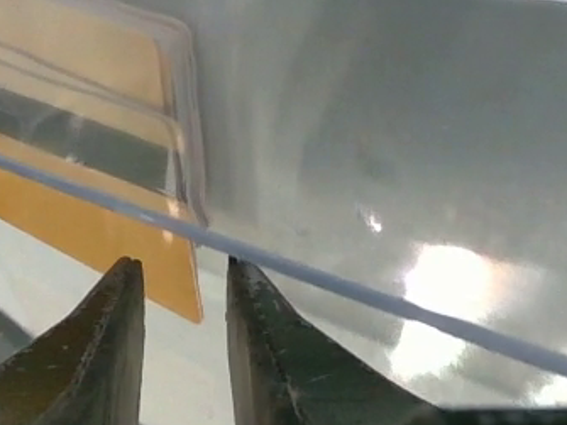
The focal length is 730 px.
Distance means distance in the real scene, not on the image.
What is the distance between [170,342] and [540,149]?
5.67 inches

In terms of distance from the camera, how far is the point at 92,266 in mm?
223

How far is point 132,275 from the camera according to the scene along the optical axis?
0.422 ft

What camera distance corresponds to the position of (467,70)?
11.3cm

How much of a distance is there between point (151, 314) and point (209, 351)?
2.2 centimetres

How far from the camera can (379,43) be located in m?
0.118

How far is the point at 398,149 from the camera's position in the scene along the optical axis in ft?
0.424

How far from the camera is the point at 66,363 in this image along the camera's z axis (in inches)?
3.44

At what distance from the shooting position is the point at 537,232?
0.405 feet

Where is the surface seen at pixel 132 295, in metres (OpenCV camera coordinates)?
(-0.026, 0.014, 0.121)

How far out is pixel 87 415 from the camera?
0.229 ft

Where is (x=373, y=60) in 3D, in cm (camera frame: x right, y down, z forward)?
(1.4, -2.5, 12.1)

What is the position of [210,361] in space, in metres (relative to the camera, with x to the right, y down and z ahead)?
(-0.022, 0.044, 0.218)

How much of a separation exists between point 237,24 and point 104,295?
55 millimetres

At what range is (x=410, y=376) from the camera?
0.167m

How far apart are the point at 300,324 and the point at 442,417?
7.2 cm
